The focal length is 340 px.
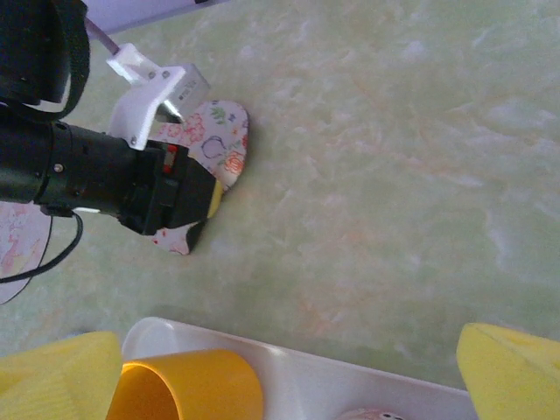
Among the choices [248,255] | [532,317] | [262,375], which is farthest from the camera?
[248,255]

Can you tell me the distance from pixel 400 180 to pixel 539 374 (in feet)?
0.705

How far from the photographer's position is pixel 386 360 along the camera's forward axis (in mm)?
237

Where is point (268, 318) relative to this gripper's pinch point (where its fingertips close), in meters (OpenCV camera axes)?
(-0.014, 0.054, 0.191)

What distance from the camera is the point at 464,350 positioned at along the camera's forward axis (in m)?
0.090

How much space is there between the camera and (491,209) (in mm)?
235

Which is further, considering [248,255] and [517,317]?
[248,255]

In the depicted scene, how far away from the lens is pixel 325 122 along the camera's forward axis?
12.27 inches

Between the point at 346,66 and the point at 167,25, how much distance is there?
11.44 inches

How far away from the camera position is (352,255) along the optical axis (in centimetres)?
26.7

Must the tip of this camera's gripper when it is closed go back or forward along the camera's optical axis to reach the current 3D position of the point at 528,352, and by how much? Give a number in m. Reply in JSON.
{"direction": "back", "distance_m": 0.021}

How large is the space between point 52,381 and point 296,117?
0.294 meters

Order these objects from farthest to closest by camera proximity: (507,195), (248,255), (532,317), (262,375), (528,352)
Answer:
1. (248,255)
2. (262,375)
3. (507,195)
4. (532,317)
5. (528,352)

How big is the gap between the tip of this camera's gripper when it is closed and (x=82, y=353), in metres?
0.050

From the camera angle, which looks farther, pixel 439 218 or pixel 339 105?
pixel 339 105

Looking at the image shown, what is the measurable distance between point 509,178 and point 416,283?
98 mm

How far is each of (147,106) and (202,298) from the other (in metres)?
0.176

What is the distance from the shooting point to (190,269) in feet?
1.092

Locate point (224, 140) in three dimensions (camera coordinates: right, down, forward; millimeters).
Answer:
(-58, -70, 338)

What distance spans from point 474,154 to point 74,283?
17.17 inches

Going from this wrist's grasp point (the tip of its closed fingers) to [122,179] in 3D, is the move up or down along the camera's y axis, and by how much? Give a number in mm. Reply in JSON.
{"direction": "up", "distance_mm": 58}

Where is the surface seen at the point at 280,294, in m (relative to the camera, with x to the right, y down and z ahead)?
(-0.002, 0.070, 0.285)

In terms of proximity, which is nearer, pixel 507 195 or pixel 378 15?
pixel 507 195

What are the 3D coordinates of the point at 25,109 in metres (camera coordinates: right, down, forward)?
(-0.146, -0.057, 0.191)

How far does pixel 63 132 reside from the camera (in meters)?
0.208

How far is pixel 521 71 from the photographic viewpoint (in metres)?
0.251

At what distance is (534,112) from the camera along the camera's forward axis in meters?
0.240
